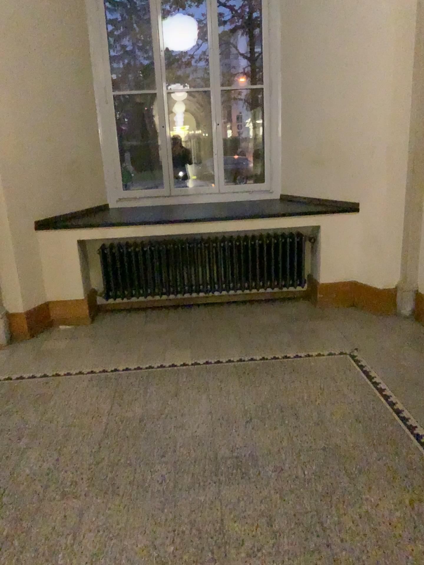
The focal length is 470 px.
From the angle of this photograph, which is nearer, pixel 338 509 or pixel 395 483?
pixel 338 509

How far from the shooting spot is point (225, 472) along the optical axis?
2229mm

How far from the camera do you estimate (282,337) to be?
372 cm

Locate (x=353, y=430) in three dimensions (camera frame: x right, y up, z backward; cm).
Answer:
(76, -82, -251)

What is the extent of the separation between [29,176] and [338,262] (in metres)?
2.79

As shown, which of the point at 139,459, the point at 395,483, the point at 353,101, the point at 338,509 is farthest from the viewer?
the point at 353,101

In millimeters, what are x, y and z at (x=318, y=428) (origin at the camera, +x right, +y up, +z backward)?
(577, -820, -2541)

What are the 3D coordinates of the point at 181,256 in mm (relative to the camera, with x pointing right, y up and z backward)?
(-274, 185, -4305)

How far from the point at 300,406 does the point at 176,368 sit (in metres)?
0.95

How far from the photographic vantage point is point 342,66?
13.2ft

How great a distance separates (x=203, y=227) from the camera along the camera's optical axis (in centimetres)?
418

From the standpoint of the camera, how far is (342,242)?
426 cm

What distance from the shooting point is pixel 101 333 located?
13.2 feet

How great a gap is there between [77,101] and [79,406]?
9.67ft

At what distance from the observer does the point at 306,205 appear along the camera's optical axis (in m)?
4.24

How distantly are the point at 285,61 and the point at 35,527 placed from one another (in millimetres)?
4395

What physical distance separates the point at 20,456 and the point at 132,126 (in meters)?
3.43

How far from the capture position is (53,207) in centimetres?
417

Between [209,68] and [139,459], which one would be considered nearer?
[139,459]

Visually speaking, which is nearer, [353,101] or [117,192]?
[353,101]

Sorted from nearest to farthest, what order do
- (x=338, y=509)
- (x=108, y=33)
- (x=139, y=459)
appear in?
(x=338, y=509) → (x=139, y=459) → (x=108, y=33)

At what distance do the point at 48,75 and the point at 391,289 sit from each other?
345cm

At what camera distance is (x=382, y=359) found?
3283 millimetres
